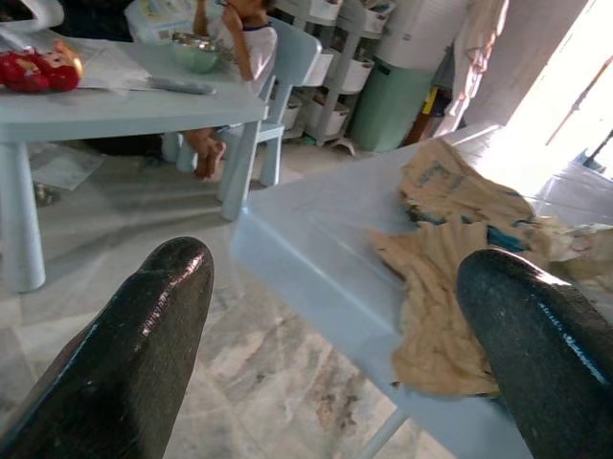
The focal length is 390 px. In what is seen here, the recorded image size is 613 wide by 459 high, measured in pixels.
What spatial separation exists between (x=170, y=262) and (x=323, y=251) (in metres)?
0.16

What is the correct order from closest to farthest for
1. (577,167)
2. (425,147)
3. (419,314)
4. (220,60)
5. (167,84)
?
(419,314) < (425,147) < (577,167) < (167,84) < (220,60)

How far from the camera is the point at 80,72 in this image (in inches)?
33.86

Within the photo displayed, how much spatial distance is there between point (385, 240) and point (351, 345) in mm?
68

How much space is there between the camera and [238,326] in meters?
1.06

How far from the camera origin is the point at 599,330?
6.6 centimetres

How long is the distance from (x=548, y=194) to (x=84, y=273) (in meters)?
1.07

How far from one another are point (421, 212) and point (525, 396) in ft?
0.71

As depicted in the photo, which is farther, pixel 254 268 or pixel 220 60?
pixel 220 60

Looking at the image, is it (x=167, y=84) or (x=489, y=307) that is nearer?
(x=489, y=307)

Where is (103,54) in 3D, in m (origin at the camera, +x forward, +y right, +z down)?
(1.078, -0.562, -0.479)

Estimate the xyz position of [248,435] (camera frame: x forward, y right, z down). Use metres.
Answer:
(0.862, -0.129, 0.465)

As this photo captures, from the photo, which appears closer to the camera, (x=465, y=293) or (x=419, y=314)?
(x=465, y=293)

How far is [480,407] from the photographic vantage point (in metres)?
0.19

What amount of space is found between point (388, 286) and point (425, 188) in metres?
0.12

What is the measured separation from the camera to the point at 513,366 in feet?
0.27

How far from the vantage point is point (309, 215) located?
0.861ft

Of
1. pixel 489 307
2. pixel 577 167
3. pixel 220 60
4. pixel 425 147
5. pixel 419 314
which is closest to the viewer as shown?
pixel 489 307

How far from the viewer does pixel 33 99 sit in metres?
0.82

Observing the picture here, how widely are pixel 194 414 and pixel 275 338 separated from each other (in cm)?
28.2

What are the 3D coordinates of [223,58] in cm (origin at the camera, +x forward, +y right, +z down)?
(128.3, -27.4, -55.8)

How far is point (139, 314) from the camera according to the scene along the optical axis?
66 millimetres

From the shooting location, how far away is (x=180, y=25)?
1.42 metres
